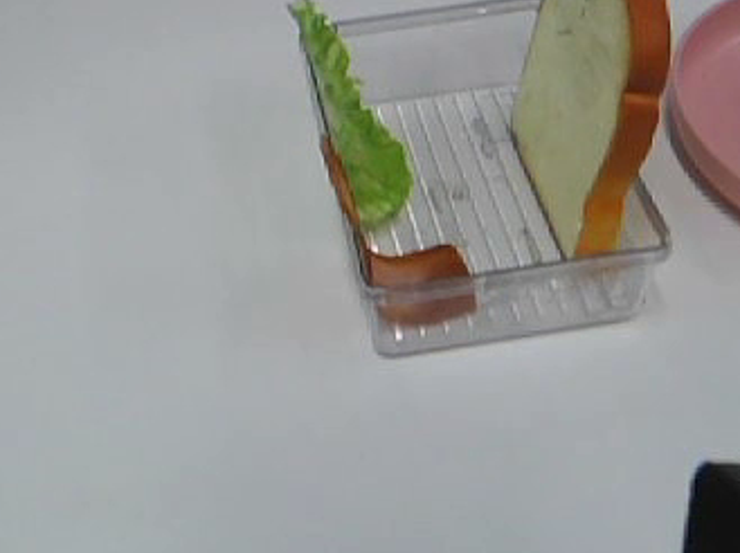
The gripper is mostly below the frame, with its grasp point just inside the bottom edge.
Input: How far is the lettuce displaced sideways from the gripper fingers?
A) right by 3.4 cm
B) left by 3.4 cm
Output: A
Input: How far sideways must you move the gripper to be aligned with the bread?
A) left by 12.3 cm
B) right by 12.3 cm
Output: B
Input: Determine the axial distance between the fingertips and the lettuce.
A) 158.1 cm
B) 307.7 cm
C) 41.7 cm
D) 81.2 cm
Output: C
